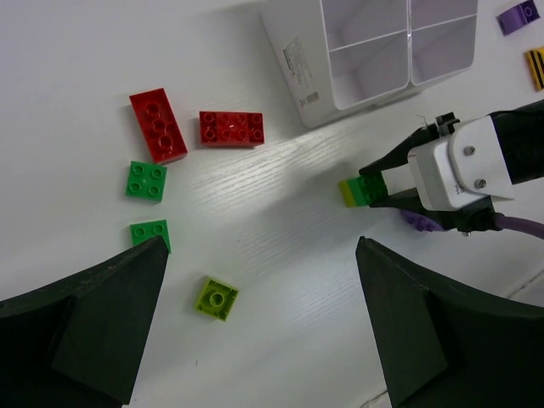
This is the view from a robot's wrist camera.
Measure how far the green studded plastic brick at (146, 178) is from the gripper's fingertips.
I'd put it at 7.5 in.

